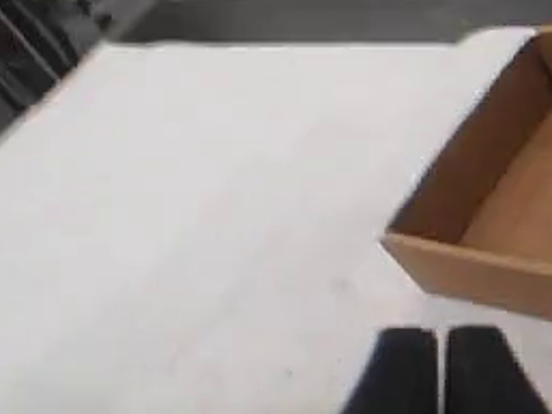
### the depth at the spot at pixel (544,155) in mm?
518

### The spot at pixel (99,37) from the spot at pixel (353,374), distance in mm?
2508

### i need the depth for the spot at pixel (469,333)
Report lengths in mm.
112

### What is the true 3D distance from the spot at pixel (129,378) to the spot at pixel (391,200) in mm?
161

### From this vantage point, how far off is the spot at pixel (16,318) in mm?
675

